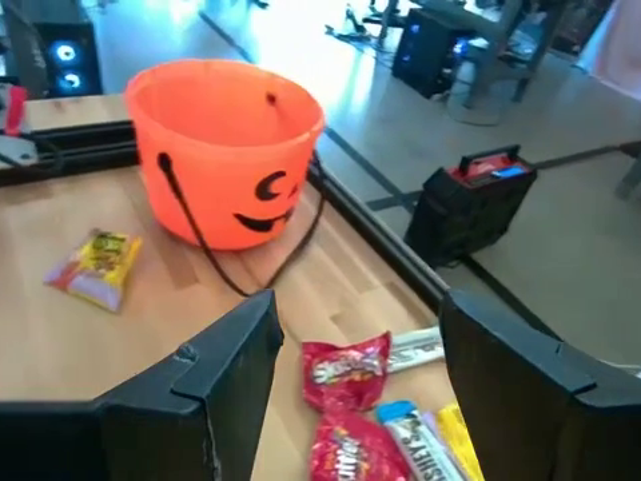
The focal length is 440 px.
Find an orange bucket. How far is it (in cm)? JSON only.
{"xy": [227, 169], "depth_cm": 33.8}
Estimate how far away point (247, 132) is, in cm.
48.5
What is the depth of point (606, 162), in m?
2.890
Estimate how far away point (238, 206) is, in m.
0.371
